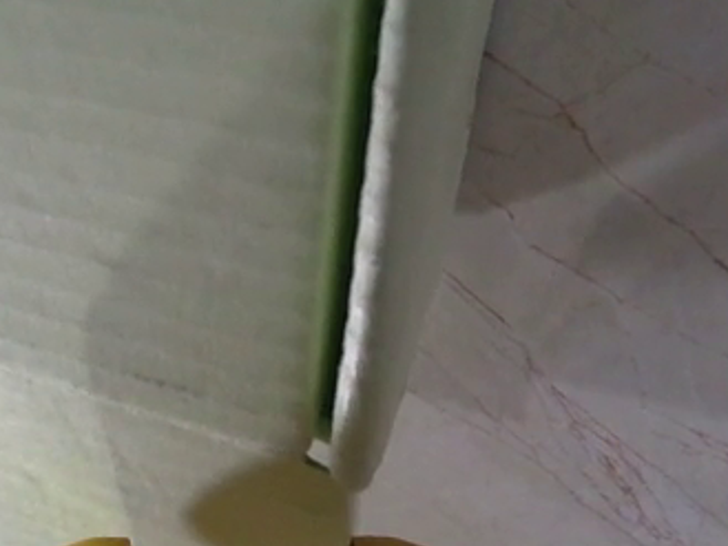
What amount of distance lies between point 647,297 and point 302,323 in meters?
0.046

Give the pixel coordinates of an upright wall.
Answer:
(430, 56)

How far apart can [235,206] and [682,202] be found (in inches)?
2.00

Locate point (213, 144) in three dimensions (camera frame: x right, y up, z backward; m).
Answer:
(-0.012, 0.010, -0.069)

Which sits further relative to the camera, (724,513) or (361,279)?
(724,513)

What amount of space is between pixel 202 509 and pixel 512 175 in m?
0.050

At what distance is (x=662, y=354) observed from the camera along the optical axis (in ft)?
0.351

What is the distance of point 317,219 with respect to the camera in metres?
0.071

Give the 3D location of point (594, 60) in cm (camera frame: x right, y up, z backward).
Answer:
(2.3, 2.2, -9.3)

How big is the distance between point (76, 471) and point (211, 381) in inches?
1.03

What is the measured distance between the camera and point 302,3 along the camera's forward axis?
0.204 ft

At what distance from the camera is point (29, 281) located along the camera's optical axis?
8.2 cm

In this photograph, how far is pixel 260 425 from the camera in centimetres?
8.5

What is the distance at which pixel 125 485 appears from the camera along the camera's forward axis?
0.096 meters

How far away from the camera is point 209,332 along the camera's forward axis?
0.262 ft

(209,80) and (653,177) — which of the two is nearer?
(209,80)

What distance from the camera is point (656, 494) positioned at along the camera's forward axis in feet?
0.384

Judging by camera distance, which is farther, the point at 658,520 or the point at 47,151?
the point at 658,520
